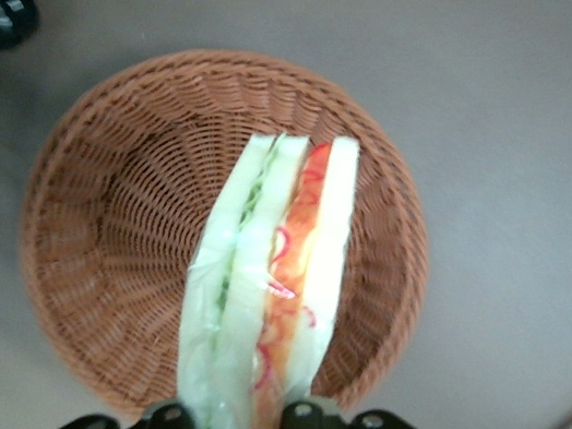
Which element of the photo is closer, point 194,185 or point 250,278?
point 250,278

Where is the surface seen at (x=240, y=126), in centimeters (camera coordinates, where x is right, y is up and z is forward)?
(-3.4, 6.7, 32.9)

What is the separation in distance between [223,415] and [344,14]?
11.83 inches

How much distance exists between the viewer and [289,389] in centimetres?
12.3

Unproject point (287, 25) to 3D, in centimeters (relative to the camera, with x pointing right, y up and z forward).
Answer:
(0.1, 14.3, 32.8)

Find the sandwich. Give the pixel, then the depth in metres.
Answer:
(266,298), 0.128 metres

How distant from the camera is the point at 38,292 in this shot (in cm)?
31.5

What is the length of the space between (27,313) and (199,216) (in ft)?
0.609

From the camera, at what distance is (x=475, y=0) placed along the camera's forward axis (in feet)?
1.044

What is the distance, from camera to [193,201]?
34.0 cm

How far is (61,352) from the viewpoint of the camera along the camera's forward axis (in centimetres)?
32.4

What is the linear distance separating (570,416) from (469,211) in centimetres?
21.8

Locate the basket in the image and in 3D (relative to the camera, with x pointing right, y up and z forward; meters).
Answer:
(93, 245), at (-0.156, -0.025, 0.348)

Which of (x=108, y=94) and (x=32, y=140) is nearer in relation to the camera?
(x=108, y=94)

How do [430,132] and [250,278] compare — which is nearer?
[250,278]

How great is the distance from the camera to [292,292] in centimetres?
12.9

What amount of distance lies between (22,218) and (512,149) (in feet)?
1.224

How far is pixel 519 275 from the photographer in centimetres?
34.8

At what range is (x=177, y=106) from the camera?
1.036 feet
